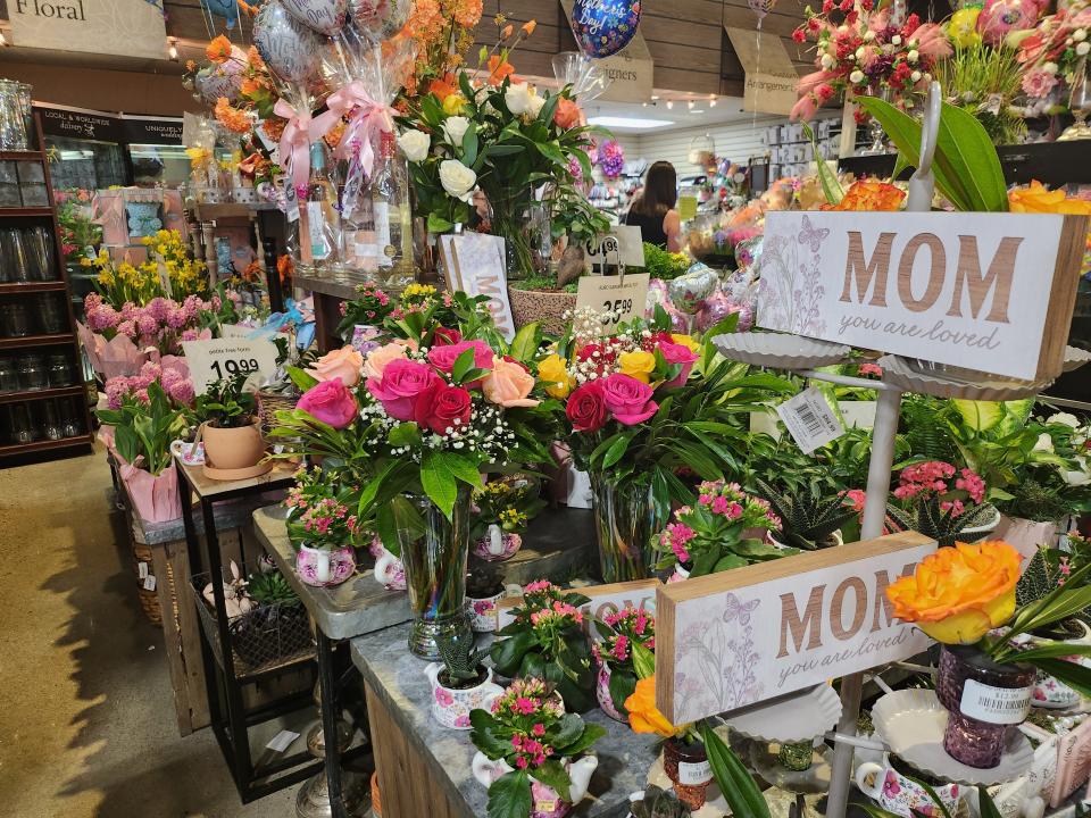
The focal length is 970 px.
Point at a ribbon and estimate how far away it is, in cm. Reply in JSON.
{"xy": [296, 141], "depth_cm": 181.0}
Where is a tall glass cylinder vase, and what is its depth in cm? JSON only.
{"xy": [435, 573], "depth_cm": 135.5}
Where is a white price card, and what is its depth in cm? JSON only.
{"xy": [227, 359], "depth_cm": 210.3}
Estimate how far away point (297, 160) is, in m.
1.812
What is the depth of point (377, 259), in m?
1.854
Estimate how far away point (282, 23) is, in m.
1.703
